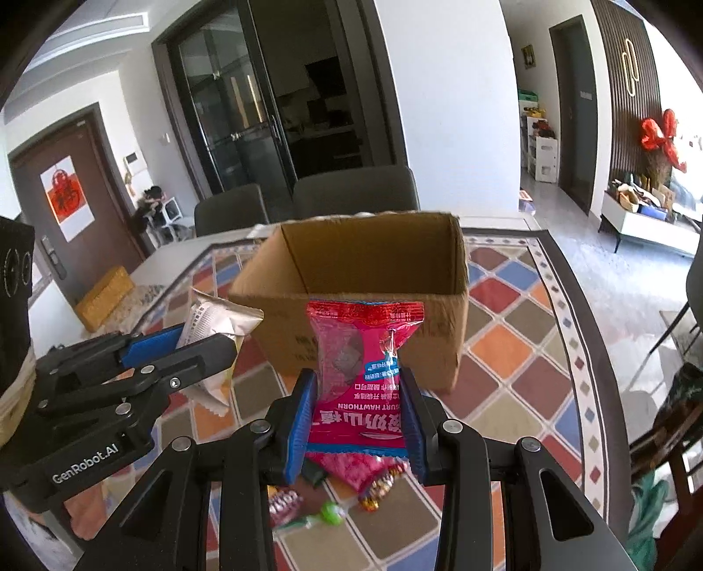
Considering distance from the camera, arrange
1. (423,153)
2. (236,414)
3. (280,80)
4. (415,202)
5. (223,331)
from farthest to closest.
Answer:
(280,80)
(423,153)
(415,202)
(236,414)
(223,331)

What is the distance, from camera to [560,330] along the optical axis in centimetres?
30.2

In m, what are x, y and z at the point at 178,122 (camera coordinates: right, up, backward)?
(-1.276, 1.298, -1.314)

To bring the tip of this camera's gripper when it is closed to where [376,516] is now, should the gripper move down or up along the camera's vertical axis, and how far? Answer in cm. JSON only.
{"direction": "down", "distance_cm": 16.8}

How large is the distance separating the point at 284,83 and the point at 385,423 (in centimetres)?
397.2

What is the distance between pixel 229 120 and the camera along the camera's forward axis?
137.4 centimetres

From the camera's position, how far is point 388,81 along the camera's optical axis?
3.138 ft

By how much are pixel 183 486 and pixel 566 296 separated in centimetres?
48.8

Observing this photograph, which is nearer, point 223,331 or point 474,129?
point 223,331

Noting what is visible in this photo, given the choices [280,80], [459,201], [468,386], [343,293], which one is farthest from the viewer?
[280,80]

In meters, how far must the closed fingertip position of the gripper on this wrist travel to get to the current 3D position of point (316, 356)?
0.168

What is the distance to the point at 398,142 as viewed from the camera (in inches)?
46.11

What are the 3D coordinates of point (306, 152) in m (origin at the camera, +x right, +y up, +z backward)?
(-0.643, 1.969, -3.120)

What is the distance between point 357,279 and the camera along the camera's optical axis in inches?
15.17

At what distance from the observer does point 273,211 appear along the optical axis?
184.0cm

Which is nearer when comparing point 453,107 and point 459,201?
point 453,107

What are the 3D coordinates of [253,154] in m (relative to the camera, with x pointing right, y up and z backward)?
(-0.684, 0.995, -1.533)

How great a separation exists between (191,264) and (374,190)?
1.948 feet

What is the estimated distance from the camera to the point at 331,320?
0.118m

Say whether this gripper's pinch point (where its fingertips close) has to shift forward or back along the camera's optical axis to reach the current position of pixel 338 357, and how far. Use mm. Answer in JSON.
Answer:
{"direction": "back", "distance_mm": 20}

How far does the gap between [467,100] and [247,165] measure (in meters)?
1.443

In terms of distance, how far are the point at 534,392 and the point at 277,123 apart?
68.20 inches

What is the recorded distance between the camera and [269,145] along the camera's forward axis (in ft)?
4.817

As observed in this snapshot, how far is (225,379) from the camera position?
13.9cm

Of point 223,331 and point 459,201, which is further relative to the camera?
point 459,201

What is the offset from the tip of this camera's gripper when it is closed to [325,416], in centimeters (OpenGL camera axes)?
(-1.3, -0.9, 2.8)

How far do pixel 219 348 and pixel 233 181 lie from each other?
6.657 ft
